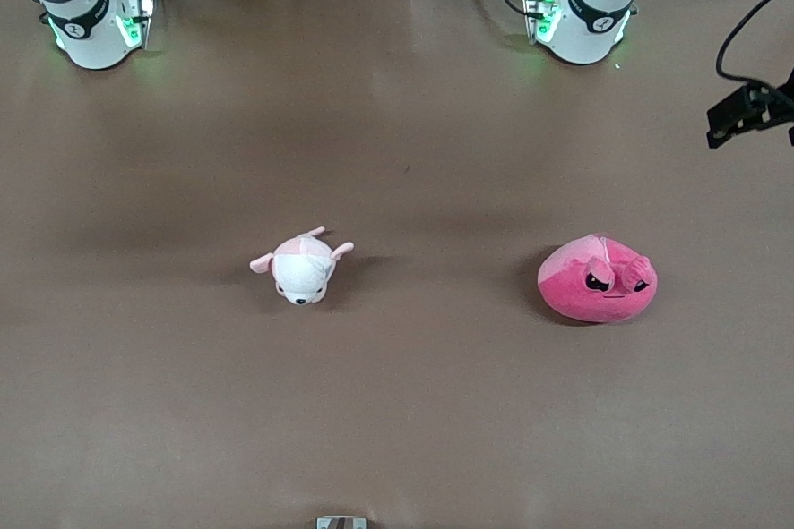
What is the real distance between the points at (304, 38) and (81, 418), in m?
0.887
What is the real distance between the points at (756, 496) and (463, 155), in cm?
77.2
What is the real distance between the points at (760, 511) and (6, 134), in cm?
156.1
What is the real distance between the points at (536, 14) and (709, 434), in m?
0.908
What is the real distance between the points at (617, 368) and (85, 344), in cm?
95.8
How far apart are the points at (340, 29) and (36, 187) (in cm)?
72.3
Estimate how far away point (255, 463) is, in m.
1.003
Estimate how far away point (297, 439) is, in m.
1.016
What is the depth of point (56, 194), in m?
1.189
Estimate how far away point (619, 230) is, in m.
1.141
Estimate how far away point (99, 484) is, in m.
0.994
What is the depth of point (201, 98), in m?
1.259
